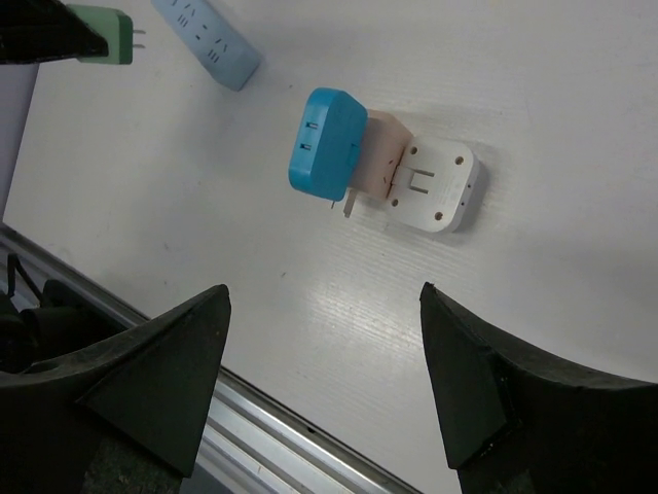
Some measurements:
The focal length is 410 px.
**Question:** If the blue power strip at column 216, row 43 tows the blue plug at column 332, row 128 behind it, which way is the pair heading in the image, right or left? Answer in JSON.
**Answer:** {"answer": "left"}

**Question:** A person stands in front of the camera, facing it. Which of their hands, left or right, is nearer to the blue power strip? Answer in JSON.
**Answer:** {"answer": "right"}

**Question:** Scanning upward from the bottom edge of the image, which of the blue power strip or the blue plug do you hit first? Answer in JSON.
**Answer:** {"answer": "the blue plug"}

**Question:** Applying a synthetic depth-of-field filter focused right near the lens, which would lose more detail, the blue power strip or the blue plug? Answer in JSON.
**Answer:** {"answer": "the blue power strip"}

